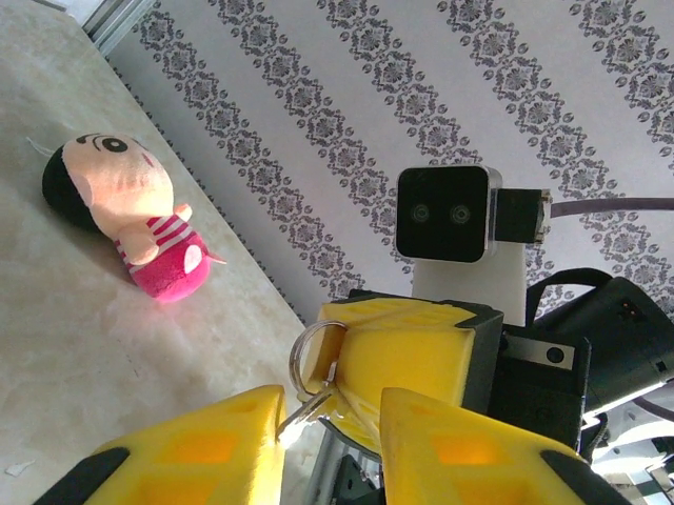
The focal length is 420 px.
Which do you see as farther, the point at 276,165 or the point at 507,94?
the point at 276,165

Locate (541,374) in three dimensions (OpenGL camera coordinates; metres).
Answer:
(0.082, -0.046, -0.158)

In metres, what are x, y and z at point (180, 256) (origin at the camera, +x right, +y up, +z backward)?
(-0.142, 0.000, -0.392)

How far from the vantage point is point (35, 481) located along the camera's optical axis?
0.828 feet

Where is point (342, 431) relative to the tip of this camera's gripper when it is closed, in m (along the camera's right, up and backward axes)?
(0.003, -0.024, -0.044)

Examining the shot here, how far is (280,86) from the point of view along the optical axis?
669mm

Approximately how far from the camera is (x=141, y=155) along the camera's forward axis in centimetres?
38.5

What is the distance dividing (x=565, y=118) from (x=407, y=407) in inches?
25.87

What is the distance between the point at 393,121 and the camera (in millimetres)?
648

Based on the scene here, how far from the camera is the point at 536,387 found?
15.6 cm

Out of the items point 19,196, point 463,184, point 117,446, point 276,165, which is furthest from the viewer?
point 276,165

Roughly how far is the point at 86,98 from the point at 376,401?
0.590 metres

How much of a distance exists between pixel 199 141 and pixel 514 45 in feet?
1.697

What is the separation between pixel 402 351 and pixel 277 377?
449 mm

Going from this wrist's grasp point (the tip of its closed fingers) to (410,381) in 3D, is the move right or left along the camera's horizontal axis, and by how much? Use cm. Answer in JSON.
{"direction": "right", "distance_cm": 2.0}

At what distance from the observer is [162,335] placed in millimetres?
408

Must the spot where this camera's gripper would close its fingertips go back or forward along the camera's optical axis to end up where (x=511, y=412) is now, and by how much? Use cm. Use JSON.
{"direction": "forward", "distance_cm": 6.2}

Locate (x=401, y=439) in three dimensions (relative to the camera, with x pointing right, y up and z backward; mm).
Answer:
(12, -31, -70)

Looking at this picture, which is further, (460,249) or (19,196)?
(19,196)

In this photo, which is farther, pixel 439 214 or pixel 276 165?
pixel 276 165

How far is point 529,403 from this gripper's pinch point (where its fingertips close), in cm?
9.8

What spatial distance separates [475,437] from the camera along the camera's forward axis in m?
0.071

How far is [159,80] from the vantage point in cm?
70.4

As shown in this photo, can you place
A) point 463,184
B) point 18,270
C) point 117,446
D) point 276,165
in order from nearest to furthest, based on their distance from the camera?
point 117,446, point 463,184, point 18,270, point 276,165

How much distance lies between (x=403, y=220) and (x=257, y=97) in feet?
1.854

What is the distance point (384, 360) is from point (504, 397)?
3.11 inches

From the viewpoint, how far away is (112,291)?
38.6 cm
